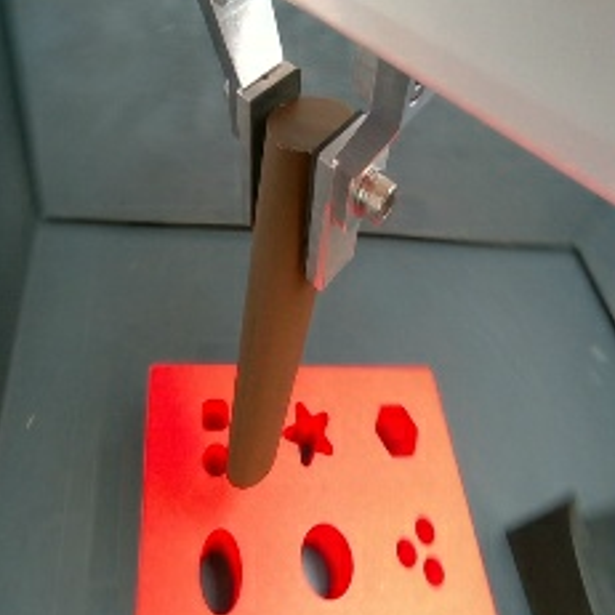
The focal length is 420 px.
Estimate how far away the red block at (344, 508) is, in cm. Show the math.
Real size: about 22.8 cm
Edges: (142, 508), (467, 508)
Size in the image = 467 - 142 = 325 px
Depth = focal length * real size / size in the image = 420 * 22.8 / 325 = 29.5 cm
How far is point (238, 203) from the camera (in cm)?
43.7
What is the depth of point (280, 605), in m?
0.252
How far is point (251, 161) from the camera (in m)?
0.128
